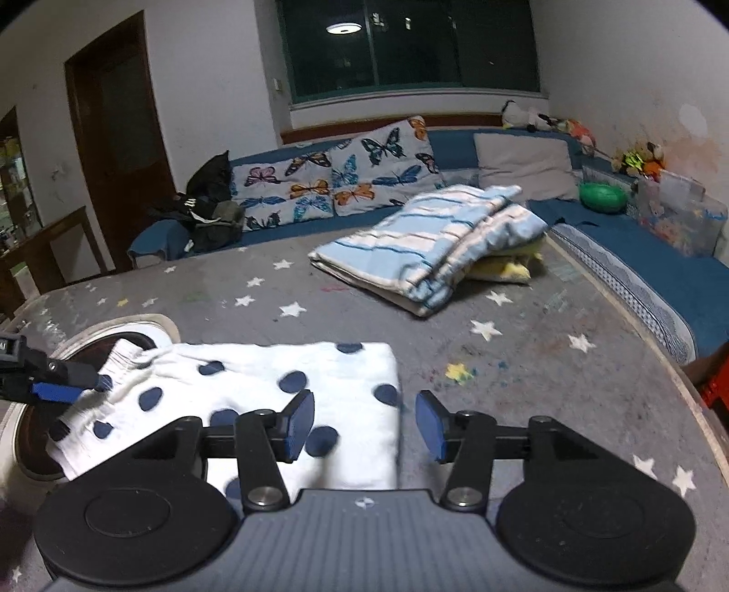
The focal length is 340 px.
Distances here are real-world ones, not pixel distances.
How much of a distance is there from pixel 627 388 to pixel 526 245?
18.1 cm

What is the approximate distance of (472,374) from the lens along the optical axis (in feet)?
0.80

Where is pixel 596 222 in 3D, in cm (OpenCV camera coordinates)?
(102.9, -40.3, 120.4)

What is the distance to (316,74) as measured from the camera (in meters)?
2.11

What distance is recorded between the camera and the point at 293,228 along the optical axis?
61.63 inches

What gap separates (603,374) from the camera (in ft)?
0.71

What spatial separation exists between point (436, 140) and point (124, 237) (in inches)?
94.54

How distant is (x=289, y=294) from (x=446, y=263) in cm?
18.1

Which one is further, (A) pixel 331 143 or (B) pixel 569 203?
(A) pixel 331 143

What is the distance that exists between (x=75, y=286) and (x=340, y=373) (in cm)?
74.2

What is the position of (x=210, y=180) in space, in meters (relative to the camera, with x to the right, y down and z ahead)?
(-0.877, -0.773, 1.725)

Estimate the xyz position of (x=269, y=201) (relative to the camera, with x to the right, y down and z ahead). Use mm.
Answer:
(-488, -592, 1685)

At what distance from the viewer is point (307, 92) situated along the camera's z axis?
2196 mm

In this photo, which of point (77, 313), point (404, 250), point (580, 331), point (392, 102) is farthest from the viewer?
point (392, 102)

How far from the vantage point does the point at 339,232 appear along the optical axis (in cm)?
53.3

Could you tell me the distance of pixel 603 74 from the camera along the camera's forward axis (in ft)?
4.08

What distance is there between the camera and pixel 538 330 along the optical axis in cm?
27.2

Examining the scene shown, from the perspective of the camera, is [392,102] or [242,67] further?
[392,102]

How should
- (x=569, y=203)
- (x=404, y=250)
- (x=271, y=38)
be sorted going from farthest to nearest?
(x=271, y=38) → (x=569, y=203) → (x=404, y=250)

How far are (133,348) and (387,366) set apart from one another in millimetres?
208

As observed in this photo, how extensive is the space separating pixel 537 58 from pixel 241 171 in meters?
2.45

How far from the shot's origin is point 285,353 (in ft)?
0.80

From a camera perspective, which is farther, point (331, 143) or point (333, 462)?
point (331, 143)
